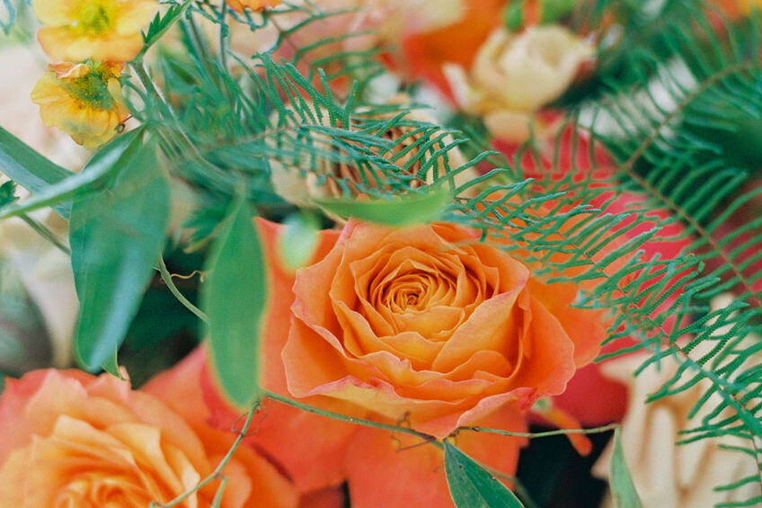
The width across the orange rose seen at (x=412, y=373) works out to 7.9 cm.
The camera depth at the blurred white flower seen at (x=674, y=488) is 43.7 cm.
